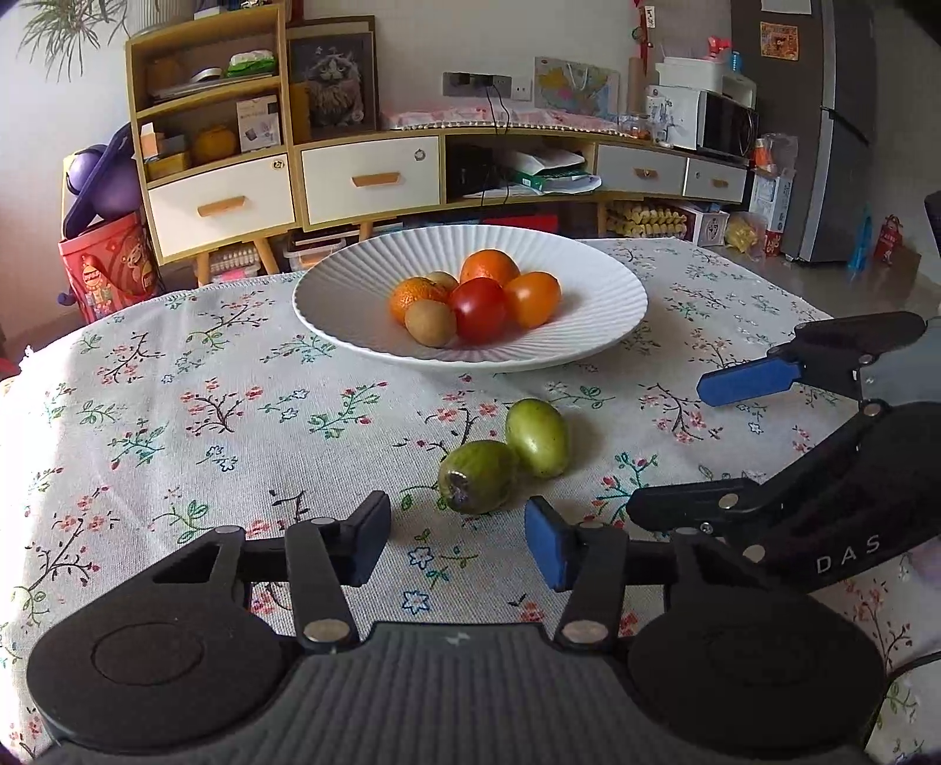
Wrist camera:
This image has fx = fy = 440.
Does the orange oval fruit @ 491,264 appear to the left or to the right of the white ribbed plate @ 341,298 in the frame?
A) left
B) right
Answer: B
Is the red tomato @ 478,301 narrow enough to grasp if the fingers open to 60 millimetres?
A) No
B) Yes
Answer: B
